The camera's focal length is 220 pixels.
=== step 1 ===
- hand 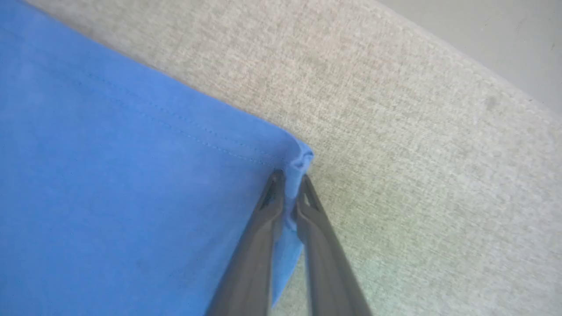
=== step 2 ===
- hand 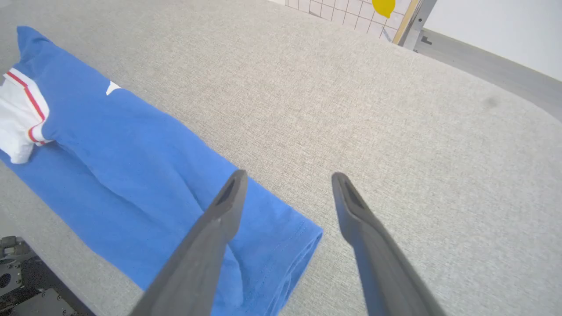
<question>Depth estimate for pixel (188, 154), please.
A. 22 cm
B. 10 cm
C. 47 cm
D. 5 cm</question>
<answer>A.</answer>
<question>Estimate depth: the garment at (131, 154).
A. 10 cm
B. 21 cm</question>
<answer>B.</answer>
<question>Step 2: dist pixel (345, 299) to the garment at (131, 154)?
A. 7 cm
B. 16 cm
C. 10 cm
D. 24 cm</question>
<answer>D.</answer>
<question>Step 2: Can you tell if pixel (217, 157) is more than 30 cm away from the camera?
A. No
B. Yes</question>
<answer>A.</answer>
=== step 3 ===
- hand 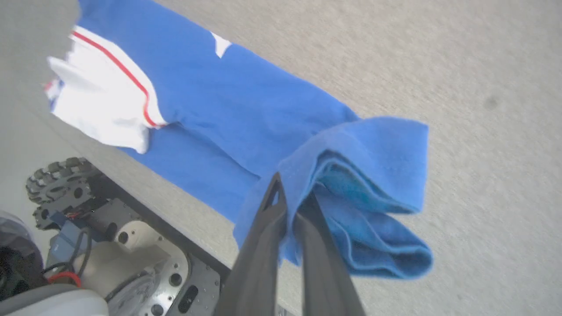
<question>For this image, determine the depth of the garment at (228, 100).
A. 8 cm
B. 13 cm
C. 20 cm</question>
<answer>C.</answer>
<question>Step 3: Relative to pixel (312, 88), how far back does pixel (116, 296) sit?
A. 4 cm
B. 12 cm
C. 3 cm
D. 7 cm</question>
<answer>B.</answer>
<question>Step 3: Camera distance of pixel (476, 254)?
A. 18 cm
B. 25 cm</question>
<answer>A.</answer>
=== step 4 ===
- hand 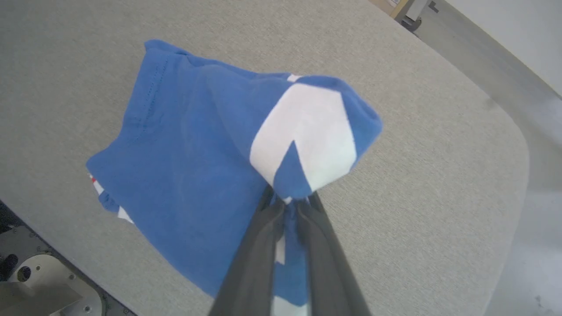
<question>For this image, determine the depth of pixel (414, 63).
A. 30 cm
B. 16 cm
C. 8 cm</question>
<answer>A.</answer>
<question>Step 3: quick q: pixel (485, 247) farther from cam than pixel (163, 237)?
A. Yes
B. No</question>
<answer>B.</answer>
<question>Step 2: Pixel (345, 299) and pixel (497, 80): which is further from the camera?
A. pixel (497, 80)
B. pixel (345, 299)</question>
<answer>A.</answer>
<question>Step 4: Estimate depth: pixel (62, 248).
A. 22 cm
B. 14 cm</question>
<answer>A.</answer>
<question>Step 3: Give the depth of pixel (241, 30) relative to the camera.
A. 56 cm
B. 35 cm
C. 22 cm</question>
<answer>C.</answer>
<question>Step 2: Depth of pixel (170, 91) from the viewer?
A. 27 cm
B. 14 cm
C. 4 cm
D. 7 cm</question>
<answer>A.</answer>
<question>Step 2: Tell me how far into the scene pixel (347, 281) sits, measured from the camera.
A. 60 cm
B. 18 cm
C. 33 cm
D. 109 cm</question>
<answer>B.</answer>
